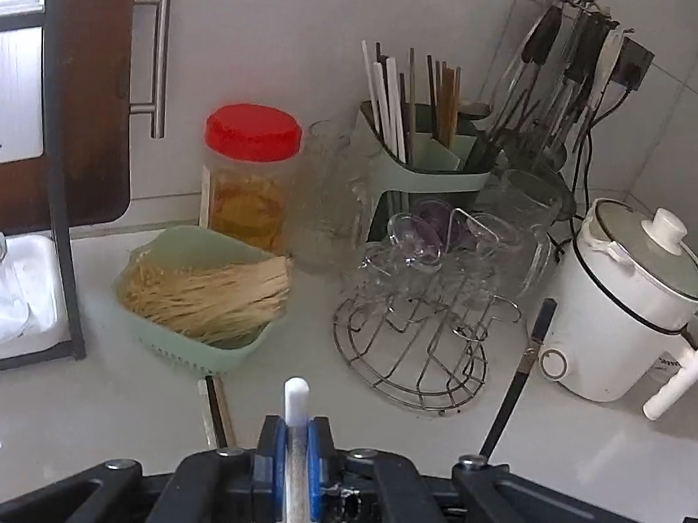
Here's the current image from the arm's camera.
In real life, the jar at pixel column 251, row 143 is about 5.4 inches long.
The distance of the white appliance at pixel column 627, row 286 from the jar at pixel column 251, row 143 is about 15.5 inches.
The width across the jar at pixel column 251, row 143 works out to 3.3 inches.
